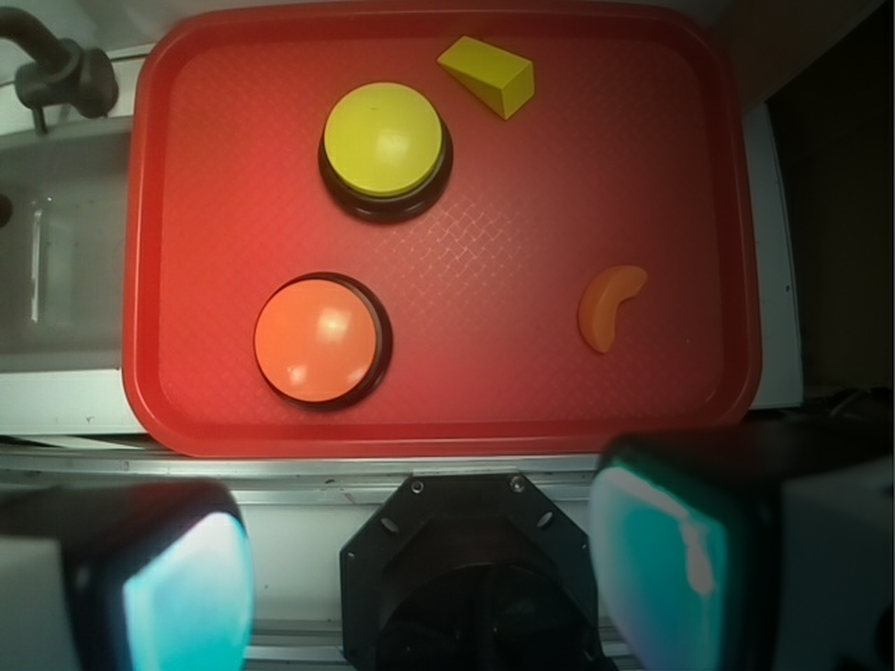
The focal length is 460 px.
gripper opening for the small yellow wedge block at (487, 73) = 0.03m
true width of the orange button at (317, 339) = 0.08m
